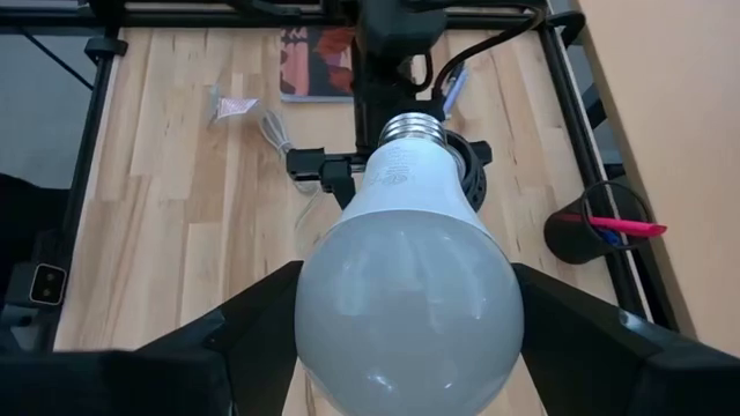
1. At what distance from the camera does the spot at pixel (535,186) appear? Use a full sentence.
Along the camera's viewing axis, the spot at pixel (535,186) is 561 mm out.
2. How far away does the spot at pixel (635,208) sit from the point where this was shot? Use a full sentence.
The spot at pixel (635,208) is at a depth of 531 mm.
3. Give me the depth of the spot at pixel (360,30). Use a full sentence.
Measured from the camera, the spot at pixel (360,30) is 286 mm away.
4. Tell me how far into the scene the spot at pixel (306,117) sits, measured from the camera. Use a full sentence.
Looking through the camera, the spot at pixel (306,117) is about 574 mm away.
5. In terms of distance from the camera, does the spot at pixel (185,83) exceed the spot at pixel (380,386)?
Yes.
